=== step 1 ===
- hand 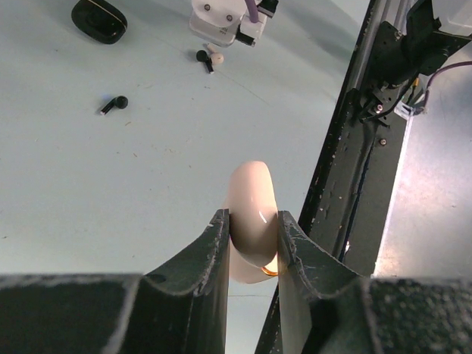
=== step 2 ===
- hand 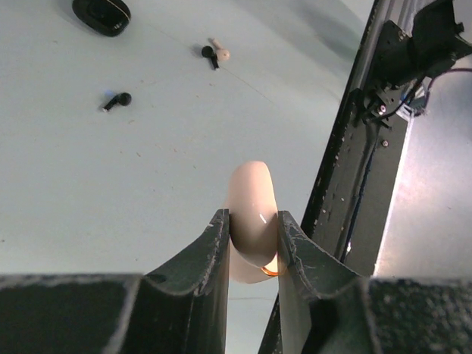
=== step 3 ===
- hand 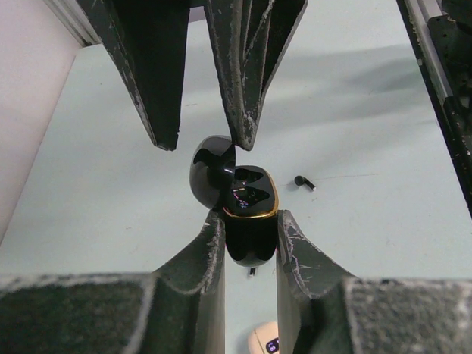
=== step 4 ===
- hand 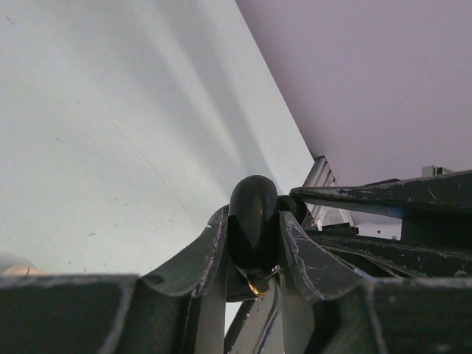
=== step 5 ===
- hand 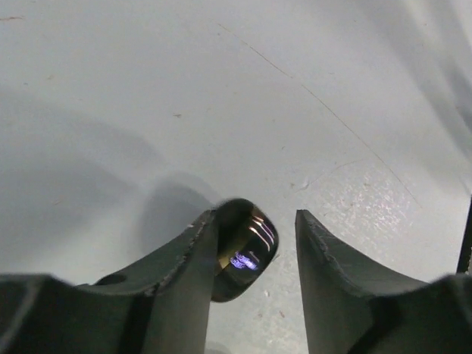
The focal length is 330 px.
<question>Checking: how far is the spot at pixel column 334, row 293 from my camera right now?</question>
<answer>8.3 cm</answer>
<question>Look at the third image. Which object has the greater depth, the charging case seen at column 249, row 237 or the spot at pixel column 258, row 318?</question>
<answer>the spot at pixel column 258, row 318</answer>
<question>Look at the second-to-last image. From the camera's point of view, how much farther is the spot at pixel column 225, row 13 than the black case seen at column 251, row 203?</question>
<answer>52.3 cm</answer>
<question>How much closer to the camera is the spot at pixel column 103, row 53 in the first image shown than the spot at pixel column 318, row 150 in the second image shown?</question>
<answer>7.4 cm</answer>
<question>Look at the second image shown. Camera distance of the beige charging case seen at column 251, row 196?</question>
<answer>14.6 cm</answer>
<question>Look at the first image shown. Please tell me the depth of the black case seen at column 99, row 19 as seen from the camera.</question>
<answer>37.3 cm</answer>
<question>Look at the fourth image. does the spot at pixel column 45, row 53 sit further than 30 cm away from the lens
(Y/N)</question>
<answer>Y</answer>
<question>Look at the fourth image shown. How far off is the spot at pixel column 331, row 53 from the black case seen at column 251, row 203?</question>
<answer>68.3 cm</answer>
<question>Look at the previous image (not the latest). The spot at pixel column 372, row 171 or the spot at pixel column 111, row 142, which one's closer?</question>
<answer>the spot at pixel column 111, row 142</answer>
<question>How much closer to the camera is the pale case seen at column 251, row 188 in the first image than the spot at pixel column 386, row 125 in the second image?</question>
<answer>37.1 cm</answer>
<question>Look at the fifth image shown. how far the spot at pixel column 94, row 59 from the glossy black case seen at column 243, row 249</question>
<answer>11.6 cm</answer>
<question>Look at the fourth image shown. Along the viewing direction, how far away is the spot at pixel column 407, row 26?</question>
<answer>62.9 cm</answer>
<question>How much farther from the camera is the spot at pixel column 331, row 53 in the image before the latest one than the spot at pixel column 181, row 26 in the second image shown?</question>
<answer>31.6 cm</answer>
